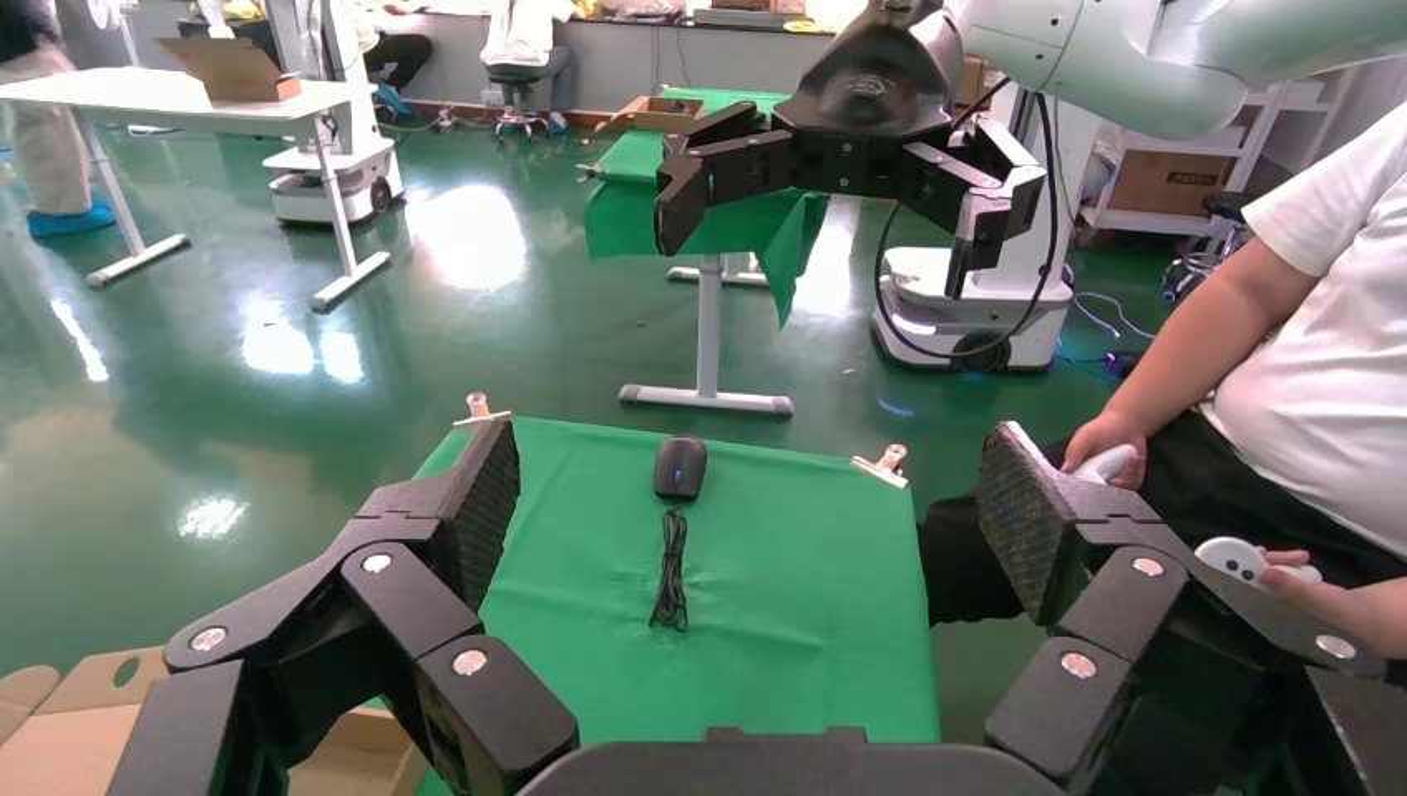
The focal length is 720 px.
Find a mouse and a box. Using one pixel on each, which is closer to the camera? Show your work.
Mouse: at (681, 463), depth ≈ 85.5 cm
Box: at (1165, 183), depth ≈ 321.3 cm
Depths: 85.5 < 321.3
Closer: mouse
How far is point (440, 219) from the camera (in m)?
3.564
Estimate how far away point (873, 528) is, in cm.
81.1
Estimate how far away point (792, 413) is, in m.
2.217
